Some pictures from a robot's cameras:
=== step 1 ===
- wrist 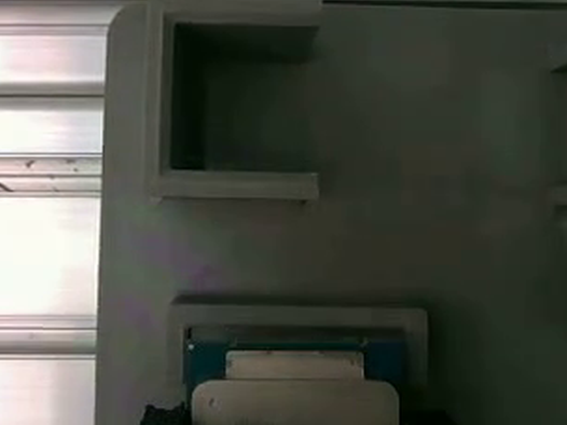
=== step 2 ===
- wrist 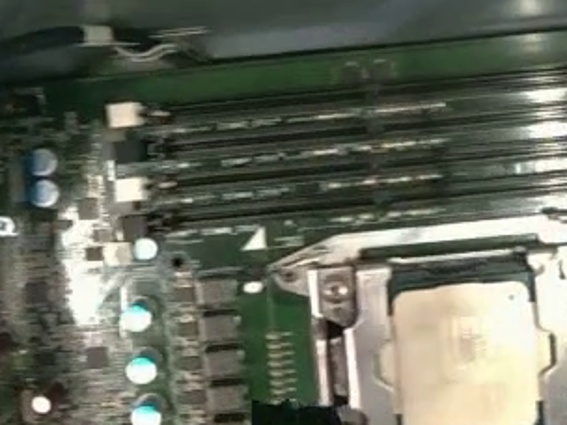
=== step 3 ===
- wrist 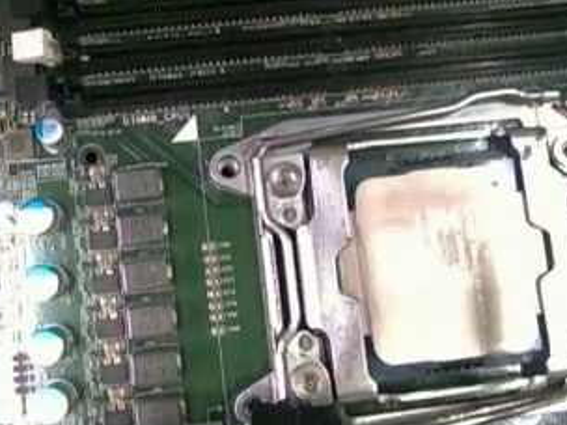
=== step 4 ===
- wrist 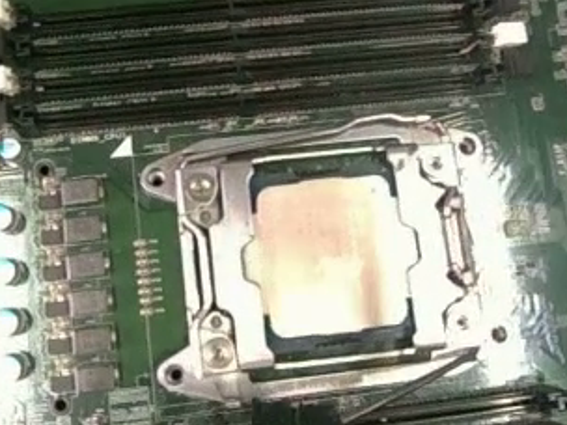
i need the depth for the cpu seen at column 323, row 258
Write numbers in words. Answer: twenty-one centimetres
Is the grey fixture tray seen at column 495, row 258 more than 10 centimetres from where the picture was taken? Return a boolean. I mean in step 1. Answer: true
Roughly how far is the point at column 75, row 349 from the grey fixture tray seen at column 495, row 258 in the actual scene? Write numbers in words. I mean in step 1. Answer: ten centimetres
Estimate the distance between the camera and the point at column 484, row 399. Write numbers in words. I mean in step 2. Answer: twenty-two centimetres
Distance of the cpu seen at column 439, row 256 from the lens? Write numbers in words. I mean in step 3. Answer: eighteen centimetres
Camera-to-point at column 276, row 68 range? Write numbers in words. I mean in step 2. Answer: twenty-two centimetres
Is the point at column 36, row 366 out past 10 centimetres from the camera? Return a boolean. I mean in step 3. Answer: true
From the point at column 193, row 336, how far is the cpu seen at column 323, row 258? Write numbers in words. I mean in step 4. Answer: four centimetres
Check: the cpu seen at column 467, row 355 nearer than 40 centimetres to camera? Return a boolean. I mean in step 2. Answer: true
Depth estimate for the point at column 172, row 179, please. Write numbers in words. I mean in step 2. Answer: twenty-one centimetres
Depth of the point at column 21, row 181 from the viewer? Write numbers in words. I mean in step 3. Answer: seventeen centimetres
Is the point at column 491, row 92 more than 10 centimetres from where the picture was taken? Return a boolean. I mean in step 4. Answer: true
